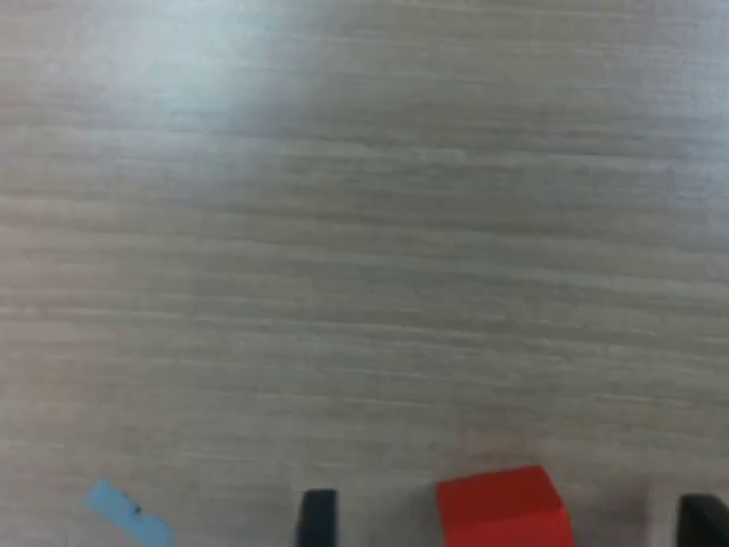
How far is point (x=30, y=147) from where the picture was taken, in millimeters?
about 163 mm
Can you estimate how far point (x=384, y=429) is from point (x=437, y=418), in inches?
about 0.5 in
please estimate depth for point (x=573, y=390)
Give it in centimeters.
about 16.3 cm
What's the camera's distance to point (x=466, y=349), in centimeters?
about 16.3 cm
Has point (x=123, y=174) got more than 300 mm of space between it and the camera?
no
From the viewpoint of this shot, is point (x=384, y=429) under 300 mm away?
yes
